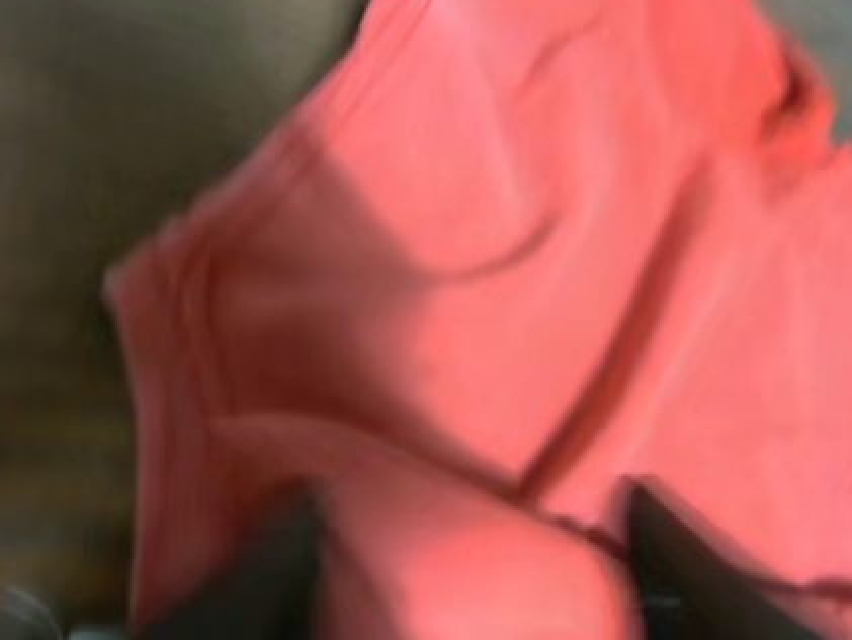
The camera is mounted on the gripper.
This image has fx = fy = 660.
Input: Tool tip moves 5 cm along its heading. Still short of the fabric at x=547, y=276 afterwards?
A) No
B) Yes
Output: B
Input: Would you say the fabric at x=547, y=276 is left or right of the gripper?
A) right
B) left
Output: A
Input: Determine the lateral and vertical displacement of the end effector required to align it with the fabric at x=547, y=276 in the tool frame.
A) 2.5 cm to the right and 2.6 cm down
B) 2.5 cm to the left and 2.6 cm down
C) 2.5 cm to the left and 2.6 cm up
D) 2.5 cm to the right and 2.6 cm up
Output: A
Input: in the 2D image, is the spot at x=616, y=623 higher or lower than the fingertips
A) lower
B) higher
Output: A
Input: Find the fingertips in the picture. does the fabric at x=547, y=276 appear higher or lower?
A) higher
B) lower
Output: A
